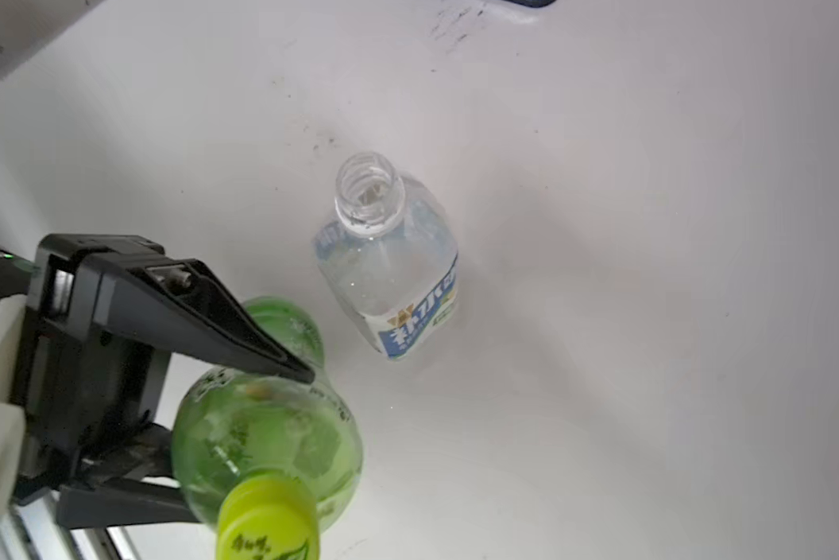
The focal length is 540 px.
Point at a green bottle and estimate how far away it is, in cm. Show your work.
Location: (268, 439)
Endpoints: (180, 485), (351, 415)
Apparent span = √((351 - 180)² + (485 - 415)²) = 185 px
Actual span ≈ 6.5 cm
Depth = focal length × actual span / apparent span = 540 × 6.5 / 185 = 19.0 cm
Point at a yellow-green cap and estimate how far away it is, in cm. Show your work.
Location: (268, 515)
Endpoints: (218, 537), (318, 537)
Apparent span = 318 - 218 = 100 px
Actual span ≈ 2.8 cm
Depth = focal length × actual span / apparent span = 540 × 2.8 / 100 = 15.1 cm
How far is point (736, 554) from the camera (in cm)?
33.6
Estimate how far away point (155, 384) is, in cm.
24.7
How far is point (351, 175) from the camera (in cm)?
22.9
